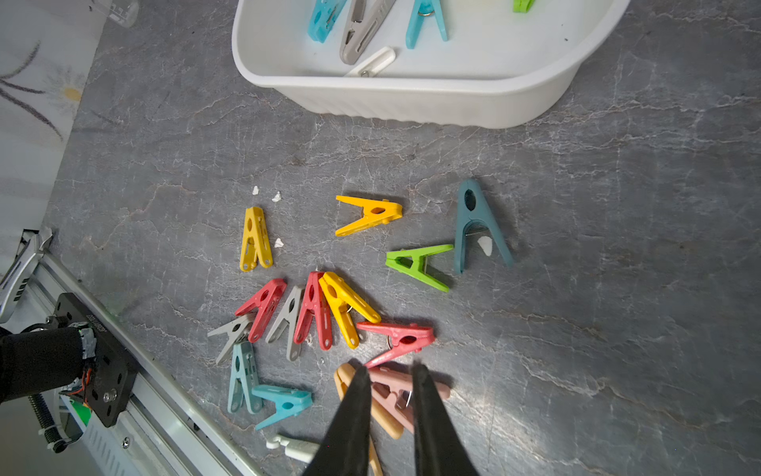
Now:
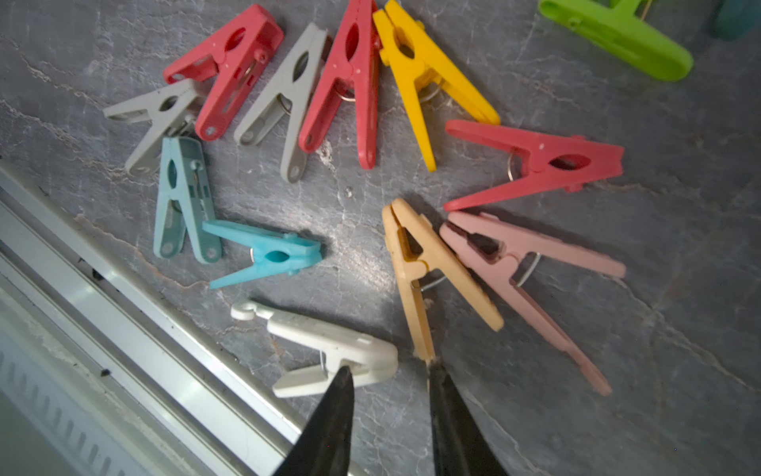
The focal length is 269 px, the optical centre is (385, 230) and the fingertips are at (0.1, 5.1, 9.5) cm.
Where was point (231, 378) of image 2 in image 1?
out of view
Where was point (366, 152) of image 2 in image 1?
[323, 341]
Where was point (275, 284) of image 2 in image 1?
[290, 421]
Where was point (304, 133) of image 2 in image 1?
[296, 335]
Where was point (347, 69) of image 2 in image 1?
[310, 304]
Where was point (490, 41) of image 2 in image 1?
[373, 278]
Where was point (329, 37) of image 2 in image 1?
[303, 290]
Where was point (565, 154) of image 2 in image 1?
[405, 336]
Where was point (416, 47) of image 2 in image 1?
[337, 292]
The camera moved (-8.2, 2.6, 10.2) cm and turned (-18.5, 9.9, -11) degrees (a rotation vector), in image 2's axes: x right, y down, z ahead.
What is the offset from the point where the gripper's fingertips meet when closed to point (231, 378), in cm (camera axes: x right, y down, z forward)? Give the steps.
In image 1: out of view, so can't triangulate
Estimated depth ~ 13.8 cm
Right of the camera ~ -7.9 cm
Down from the camera ~ 7.1 cm
From the fingertips = (right, down, depth) - fingertips = (-7.9, 7.1, 13.8) - (0.1, 5.1, 9.5) = (-8.0, 2.0, 4.3) cm
Would closing now pinch that exact spot? no
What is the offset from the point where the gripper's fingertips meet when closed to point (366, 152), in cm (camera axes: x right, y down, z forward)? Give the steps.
In image 1: (323, 341)
Lens distortion: small
With the camera's turn undone = (323, 341) rotated by (18.5, -9.9, 11) degrees = (266, 235)
Shift in x = 266 - 366 = -100 px
Pixels from centre = 266 - 385 = -119 px
Depth = (focal length * move right - pixels from centre * move ahead) / shift = (269 * (-8.2) - (-119) * 10.2) / (-100) = (-2205.8 - (-1213.8)) / (-100) = -992 / (-100) = 9.9 cm
Right of the camera ~ -0.7 cm
Down from the camera ~ -2.7 cm
From the fingertips = (right, down, depth) - fingertips = (-0.7, -2.7, 9.9) - (0.1, 5.1, 9.5) = (-0.8, -7.8, 0.4) cm
Would closing now pinch that exact spot? no
